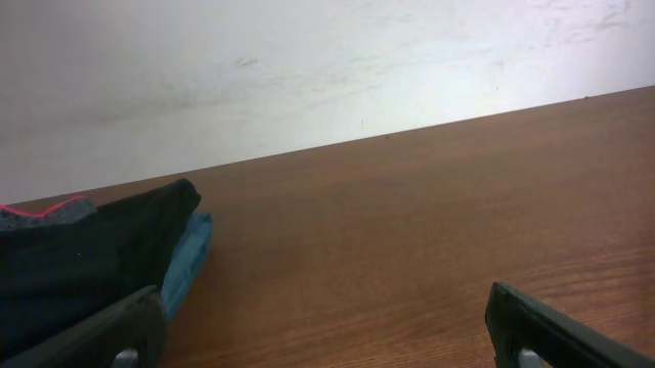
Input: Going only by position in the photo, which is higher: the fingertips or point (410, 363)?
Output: the fingertips
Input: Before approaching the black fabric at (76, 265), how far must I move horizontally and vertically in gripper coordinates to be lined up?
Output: left: 179 mm, then down: 82 mm
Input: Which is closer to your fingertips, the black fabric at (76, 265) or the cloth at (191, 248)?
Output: black fabric
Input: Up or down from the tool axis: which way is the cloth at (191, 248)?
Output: down
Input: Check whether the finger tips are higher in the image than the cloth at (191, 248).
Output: no
